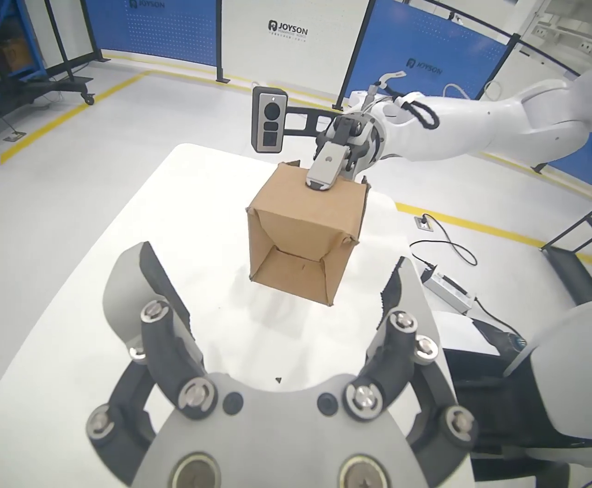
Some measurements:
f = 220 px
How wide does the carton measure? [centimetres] 8
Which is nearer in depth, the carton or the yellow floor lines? carton
